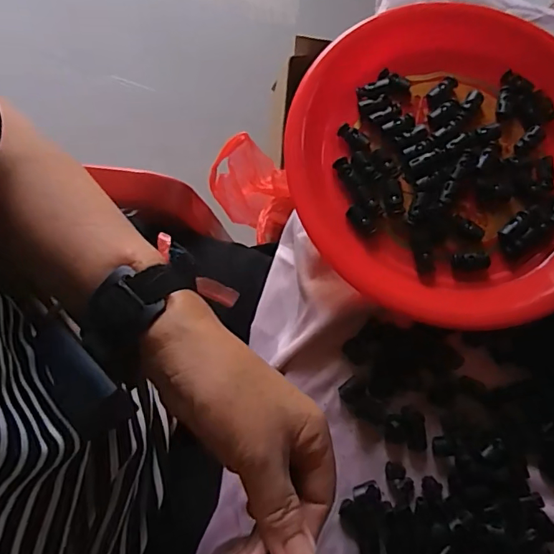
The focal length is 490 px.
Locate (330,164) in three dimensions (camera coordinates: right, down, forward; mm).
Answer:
(42, -89, 374)

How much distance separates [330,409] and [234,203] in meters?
0.370

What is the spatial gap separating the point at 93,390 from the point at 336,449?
0.187m

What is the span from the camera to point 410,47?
38.7 centimetres

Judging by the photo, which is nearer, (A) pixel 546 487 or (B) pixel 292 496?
(B) pixel 292 496

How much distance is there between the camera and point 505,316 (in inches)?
13.09

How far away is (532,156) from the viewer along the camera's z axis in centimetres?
36.6

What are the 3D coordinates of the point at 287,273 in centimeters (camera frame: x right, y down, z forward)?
(1.0, -0.3, 44.1)

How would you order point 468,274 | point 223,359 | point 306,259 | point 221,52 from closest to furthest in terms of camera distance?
1. point 223,359
2. point 468,274
3. point 306,259
4. point 221,52

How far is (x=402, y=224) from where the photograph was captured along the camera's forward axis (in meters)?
0.365

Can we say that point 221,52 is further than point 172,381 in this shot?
Yes

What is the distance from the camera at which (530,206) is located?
14.22 inches

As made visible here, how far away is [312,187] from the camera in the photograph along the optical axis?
1.195ft

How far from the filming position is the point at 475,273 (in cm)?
35.7

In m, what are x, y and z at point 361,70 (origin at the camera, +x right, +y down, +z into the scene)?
(0.069, -0.169, 0.385)

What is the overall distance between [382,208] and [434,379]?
5.31 inches

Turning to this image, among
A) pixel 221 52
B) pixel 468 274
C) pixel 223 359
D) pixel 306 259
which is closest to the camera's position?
pixel 223 359

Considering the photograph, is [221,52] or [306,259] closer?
[306,259]

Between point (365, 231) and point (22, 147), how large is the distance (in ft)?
0.762

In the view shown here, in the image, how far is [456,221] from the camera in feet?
1.186

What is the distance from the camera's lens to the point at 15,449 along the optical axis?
0.256 metres

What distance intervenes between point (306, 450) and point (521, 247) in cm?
22.1

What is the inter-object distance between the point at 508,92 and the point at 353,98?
0.125 metres
